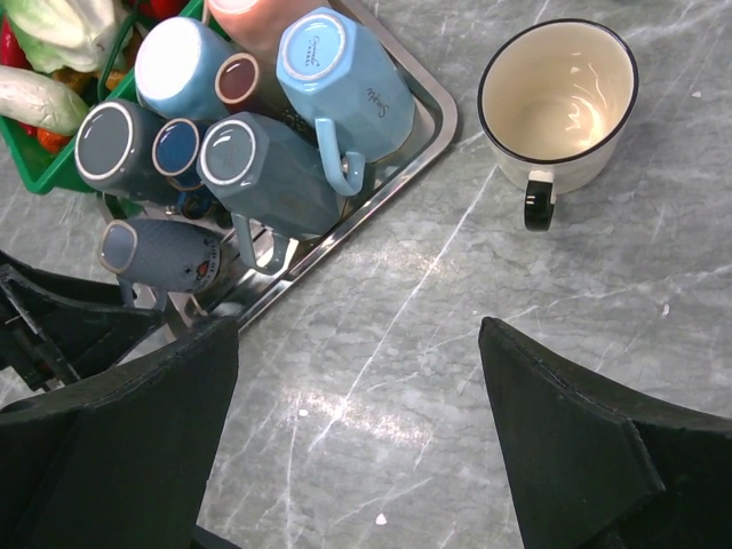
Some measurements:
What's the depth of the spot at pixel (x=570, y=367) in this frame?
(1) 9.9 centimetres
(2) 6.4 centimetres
(1)
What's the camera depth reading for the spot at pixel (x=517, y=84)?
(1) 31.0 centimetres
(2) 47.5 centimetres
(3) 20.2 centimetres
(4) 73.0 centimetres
(1)
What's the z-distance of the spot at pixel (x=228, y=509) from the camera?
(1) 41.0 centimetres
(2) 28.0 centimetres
(1)
